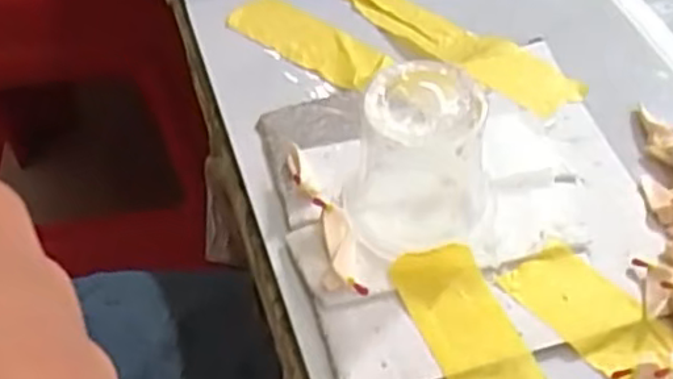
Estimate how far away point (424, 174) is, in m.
0.17
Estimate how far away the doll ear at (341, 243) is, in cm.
18.8
